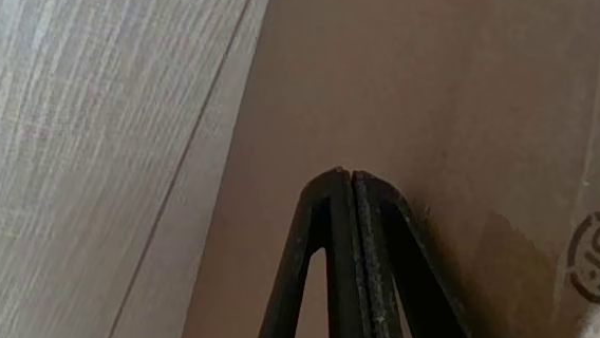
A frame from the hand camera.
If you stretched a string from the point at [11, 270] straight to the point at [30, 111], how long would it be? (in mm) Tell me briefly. It's about 64 mm.
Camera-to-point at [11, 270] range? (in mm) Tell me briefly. About 246 mm.
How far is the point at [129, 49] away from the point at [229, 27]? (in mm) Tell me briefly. Around 33 mm, point to point.
